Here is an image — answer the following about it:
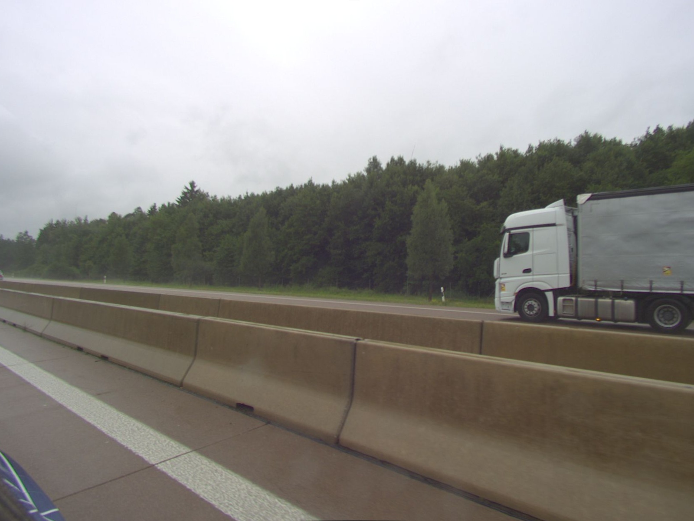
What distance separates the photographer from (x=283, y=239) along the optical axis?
66286 millimetres

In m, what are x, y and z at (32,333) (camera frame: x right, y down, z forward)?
(-6.92, 1.57, 9.70)

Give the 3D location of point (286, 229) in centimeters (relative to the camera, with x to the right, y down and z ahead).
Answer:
(-932, -471, 6727)

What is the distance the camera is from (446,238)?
1416 inches

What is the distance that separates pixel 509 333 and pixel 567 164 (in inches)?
1516

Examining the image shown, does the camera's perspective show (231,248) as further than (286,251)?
Yes

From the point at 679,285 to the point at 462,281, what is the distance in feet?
103

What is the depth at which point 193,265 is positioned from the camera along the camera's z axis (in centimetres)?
6657

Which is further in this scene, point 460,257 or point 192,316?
point 460,257

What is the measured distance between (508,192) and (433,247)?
15.6 meters

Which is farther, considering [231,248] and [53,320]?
[231,248]

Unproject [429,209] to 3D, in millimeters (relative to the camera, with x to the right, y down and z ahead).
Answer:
(7032, -4241, 36810)

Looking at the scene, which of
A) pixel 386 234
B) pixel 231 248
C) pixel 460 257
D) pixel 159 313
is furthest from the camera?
pixel 231 248

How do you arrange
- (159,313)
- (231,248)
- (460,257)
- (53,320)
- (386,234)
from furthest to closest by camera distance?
(231,248) → (386,234) → (460,257) → (159,313) → (53,320)

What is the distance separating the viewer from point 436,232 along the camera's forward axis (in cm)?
3604

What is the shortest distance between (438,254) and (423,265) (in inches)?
64.4

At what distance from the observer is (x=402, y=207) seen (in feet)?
171

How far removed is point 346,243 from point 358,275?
5120 millimetres

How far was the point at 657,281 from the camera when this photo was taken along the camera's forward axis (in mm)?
11809

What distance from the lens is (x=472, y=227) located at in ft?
149

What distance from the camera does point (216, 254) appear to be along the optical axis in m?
79.3

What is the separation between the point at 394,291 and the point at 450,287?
24.4 feet

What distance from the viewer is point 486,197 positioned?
49634mm
